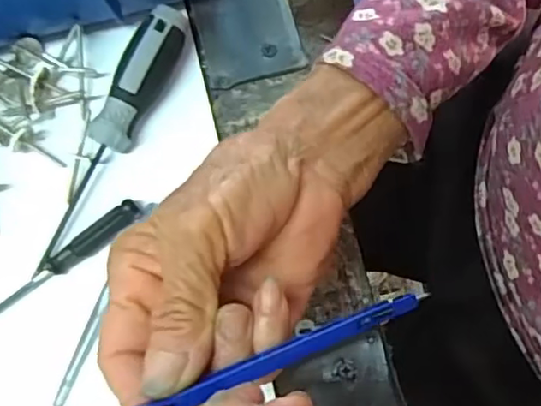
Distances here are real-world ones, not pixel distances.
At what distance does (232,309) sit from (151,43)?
0.165 meters

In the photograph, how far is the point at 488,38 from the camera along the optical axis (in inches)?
11.23

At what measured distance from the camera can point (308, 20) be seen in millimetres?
1127

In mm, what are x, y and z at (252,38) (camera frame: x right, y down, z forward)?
(-8, -87, 334)

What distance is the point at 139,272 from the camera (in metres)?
0.221

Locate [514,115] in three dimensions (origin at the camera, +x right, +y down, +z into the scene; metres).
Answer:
(0.115, -0.042, 0.279)

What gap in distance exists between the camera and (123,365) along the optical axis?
20.8cm

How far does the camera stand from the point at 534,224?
0.897ft

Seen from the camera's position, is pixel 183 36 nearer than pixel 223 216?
No

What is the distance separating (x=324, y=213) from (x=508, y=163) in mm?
107

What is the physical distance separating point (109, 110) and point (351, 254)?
0.451 feet

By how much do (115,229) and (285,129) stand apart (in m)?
0.118

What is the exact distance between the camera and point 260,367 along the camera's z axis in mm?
200

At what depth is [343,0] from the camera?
3.667ft

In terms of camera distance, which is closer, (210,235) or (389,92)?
(210,235)

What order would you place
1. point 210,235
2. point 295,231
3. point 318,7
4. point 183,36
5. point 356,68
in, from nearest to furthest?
point 210,235, point 295,231, point 356,68, point 183,36, point 318,7

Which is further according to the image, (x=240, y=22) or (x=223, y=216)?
(x=240, y=22)

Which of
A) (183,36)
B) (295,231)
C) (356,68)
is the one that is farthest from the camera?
(183,36)

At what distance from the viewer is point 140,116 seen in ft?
1.056

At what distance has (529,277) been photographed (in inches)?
11.28

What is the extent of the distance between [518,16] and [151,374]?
0.753 ft

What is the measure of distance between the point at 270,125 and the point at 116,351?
0.095m

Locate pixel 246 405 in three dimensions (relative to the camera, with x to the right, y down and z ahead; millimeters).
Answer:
(-6, 56, 170)
